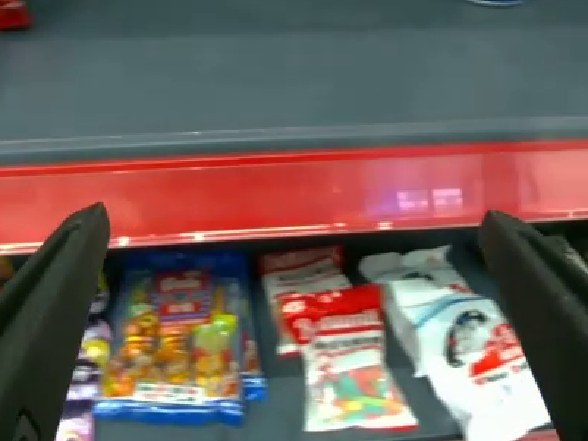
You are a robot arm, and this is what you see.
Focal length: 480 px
1. Nearer to camera: the snack packets near (351, 368), or pixel (103, 197)? Tell me briefly.
Closer: pixel (103, 197)
2. What's the z-distance of pixel (487, 188) from the camera? Answer in cm. Tell me briefly.
About 23.3 centimeters from the camera.
3. Which one's further back, pixel (239, 178) or pixel (566, 15)? Answer in a sentence.
Pixel (566, 15) is deeper.
4. Which has the larger distance to the camera, pixel (579, 381) or pixel (424, 163)? Answer in a sentence.
Pixel (424, 163) is the farther one.
5. camera to pixel (273, 293) distance pls
Answer in cm. Tell me briefly.
About 61.7 centimeters from the camera.
6. Give the 3D distance separating pixel (424, 163) and the snack packets near (351, 368). Answer in cm. Tell me briefly.
roughly 37.2 centimeters
7. What's the length of the vector from pixel (579, 381) to pixel (566, 15)? Answer in cm. Tell me briefly.
~34.6 centimeters
